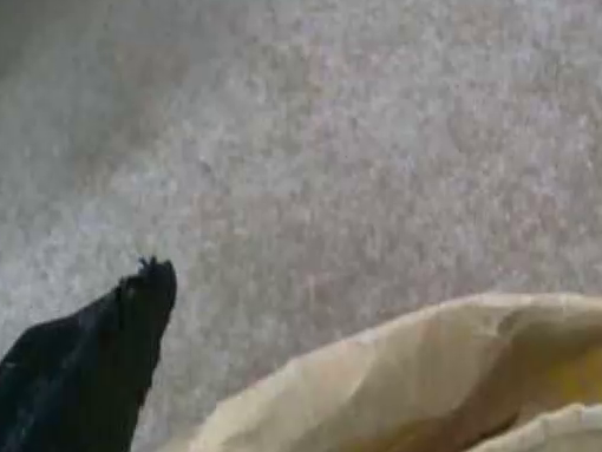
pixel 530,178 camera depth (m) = 0.242
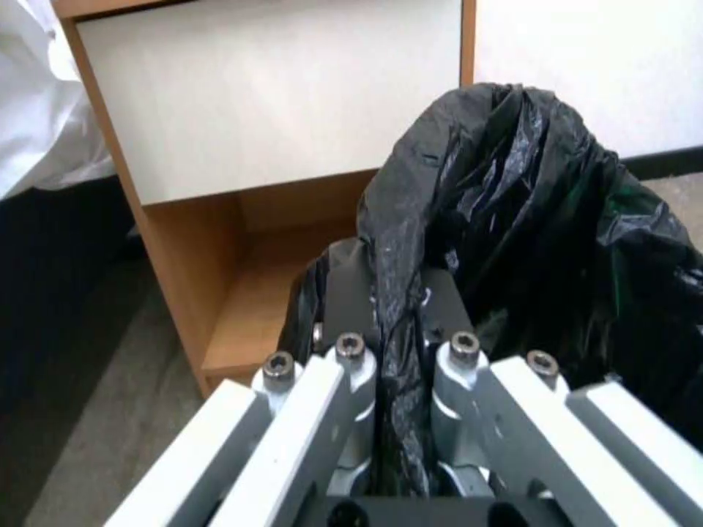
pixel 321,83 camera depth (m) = 0.353
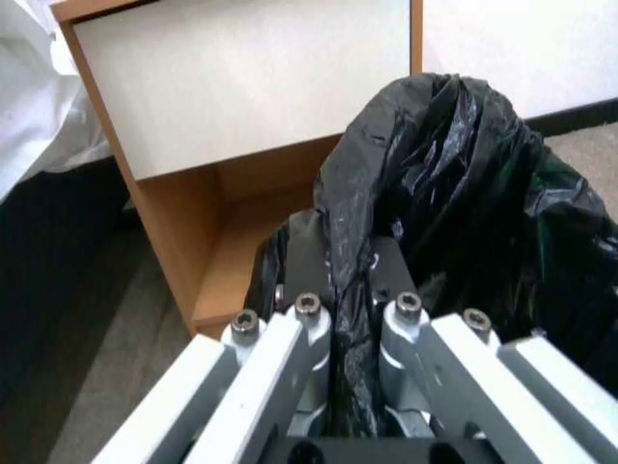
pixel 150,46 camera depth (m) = 0.342
